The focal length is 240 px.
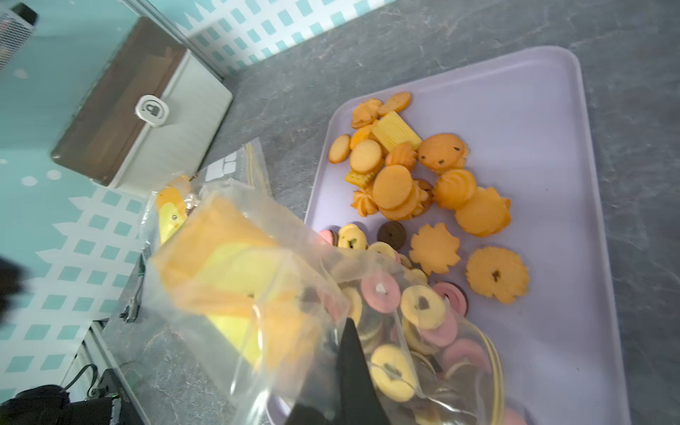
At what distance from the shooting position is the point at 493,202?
201 mm

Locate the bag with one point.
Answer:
(236, 280)

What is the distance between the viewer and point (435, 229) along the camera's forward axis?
0.731 ft

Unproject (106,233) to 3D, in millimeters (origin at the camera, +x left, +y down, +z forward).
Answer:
(580, 67, 607)

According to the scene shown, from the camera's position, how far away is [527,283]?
18.0cm

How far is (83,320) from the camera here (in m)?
0.59

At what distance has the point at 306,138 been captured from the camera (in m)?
0.41

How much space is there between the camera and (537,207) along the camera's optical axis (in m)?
0.20

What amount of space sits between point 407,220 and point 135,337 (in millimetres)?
559

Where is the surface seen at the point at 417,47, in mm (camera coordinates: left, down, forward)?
(-121, -214, 346)

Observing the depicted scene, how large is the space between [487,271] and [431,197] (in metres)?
0.08

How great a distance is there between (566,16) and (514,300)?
279mm

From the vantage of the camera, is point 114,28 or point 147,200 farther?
point 114,28

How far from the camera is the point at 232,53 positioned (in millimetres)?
701

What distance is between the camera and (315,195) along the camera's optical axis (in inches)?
13.17

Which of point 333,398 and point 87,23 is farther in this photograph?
point 87,23

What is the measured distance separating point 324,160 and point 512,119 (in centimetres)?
22.3

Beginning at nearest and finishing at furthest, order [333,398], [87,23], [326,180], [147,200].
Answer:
[333,398], [326,180], [147,200], [87,23]
